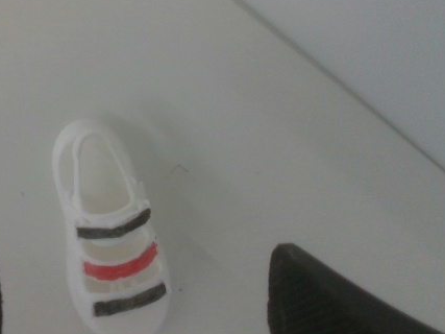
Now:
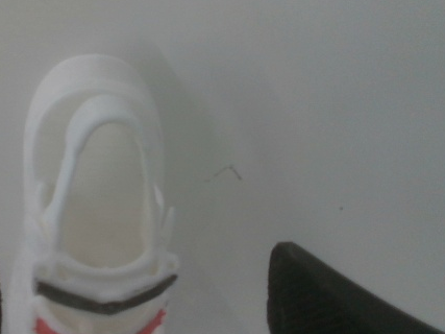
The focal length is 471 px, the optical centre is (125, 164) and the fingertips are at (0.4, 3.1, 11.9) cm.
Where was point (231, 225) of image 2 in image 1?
[192, 201]
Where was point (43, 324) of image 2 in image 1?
[88, 265]
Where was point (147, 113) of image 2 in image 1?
[114, 140]
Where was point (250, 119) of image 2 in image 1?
[180, 134]
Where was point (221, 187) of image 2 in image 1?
[177, 179]
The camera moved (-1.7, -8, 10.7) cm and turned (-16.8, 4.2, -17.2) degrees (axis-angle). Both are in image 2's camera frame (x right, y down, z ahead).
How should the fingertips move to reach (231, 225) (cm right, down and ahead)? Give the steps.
In image 1: (192, 201)
Lens distortion: small
Corrected for the turn = (192, 201) rotated by (16.8, -4.2, 17.2) degrees = (165, 77)
Disparity in y = 77 - 225 = -148 px
Pixels from centre = 77 - 164 = -87 px
Depth = (focal length * move down - pixels from centre * move ahead) / disparity = (471 * (-8) - (-87) * 10.7) / (-148) = (-3768 - (-930.9)) / (-148) = -2837.1 / (-148) = 19.2 cm
Right of the camera = (x - centre x) * depth / focal length = (231 - 125) * 19.2 / 471 = 4.3 cm
Down from the camera = (y - centre y) * depth / focal length = (225 - 164) * 19.2 / 471 = 2.5 cm
From the fingertips = (right, down, depth) - fingertips = (4.3, 2.5, 19.2) - (0.4, 3.1, 11.9) = (3.9, -0.6, 7.3) cm
Would closing now pinch that exact spot? no
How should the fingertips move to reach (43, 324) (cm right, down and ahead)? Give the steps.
In image 1: (88, 265)
Lens distortion: small
Corrected for the turn = (88, 265) rotated by (16.8, -4.2, 17.2) degrees = (47, 107)
Disparity in y = 107 - 324 = -217 px
Pixels from centre = 107 - 164 = -57 px
Depth = (focal length * move down - pixels from centre * move ahead) / disparity = (471 * (-8) - (-57) * 10.7) / (-217) = (-3768 - (-609.9)) / (-217) = -3158.1 / (-217) = 14.6 cm
Right of the camera = (x - centre x) * depth / focal length = (43 - 125) * 14.6 / 471 = -2.5 cm
Down from the camera = (y - centre y) * depth / focal length = (324 - 164) * 14.6 / 471 = 5.0 cm
From the fingertips = (right, down, depth) - fingertips = (-2.5, 5.0, 14.6) - (0.4, 3.1, 11.9) = (-2.9, 1.9, 2.7) cm
Would closing now pinch that exact spot? no
